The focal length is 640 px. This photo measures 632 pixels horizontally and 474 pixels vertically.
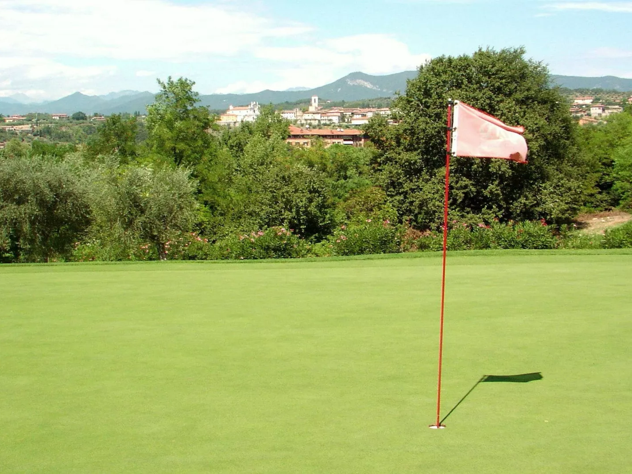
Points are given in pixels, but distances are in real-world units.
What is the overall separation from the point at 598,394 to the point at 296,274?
26.0 feet

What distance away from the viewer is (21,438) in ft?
17.0

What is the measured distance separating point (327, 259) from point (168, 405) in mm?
10328

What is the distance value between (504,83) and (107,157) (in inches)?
838

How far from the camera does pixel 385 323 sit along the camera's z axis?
8.89m

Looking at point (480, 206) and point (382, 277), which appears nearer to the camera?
point (382, 277)

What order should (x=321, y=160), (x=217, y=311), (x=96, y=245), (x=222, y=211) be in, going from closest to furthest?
(x=217, y=311) → (x=96, y=245) → (x=222, y=211) → (x=321, y=160)

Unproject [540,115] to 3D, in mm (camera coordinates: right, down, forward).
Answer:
(12791, -6887, 36469)

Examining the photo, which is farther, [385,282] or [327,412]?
[385,282]

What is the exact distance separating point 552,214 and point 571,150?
29.7ft

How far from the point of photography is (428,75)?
1417 inches

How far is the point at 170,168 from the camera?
99.8 ft

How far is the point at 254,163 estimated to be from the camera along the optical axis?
60736 mm

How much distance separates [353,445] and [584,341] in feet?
13.7

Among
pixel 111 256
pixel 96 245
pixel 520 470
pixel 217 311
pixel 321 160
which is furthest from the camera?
pixel 321 160

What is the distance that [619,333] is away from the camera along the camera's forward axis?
26.6 ft

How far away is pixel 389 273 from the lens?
1336 centimetres

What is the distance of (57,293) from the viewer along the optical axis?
11.5 meters

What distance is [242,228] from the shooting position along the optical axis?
80.1 ft

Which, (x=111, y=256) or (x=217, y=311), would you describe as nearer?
(x=217, y=311)

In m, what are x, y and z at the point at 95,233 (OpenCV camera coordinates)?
(-9.24, -0.14, 26.88)

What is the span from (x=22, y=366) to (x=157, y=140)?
4082 centimetres

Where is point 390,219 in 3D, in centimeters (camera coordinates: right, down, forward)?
(272, -62, 2344)
